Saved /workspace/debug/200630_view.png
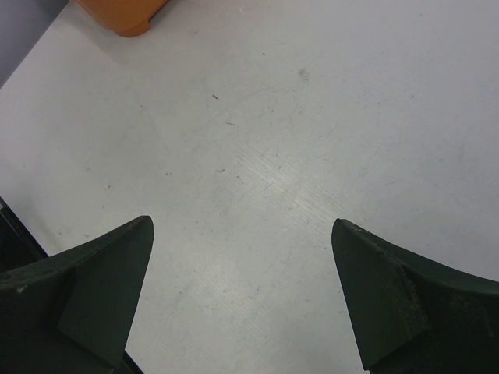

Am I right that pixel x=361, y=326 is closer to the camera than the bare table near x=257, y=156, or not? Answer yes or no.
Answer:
Yes.
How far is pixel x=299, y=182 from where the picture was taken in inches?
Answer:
15.3 inches from the camera.
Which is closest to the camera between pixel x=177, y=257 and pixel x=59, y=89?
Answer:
It's pixel x=177, y=257.
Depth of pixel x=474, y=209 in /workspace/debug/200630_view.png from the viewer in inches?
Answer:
Maybe 13.0 inches.
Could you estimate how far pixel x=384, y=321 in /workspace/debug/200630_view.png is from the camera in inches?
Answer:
I'd say 3.7 inches.
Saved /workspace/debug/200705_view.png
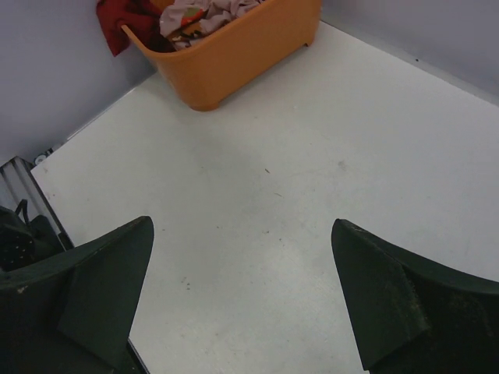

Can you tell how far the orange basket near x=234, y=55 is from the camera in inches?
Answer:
Somewhere near 21.3 inches.
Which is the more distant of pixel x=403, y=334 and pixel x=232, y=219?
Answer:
Pixel x=232, y=219, I'd say.
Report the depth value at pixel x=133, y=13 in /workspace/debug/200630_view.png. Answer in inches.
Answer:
The depth is 18.4 inches.
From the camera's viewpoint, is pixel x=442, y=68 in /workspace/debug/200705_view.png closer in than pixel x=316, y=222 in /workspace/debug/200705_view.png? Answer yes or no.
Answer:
No.
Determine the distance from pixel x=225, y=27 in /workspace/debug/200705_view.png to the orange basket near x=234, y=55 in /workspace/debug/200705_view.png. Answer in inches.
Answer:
2.3 inches or so.
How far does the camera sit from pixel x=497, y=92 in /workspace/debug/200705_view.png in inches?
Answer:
21.2 inches.
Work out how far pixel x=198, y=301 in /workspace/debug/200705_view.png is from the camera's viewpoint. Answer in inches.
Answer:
Roughly 18.5 inches.
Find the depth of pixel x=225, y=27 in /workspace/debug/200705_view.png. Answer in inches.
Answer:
Maybe 19.2 inches.
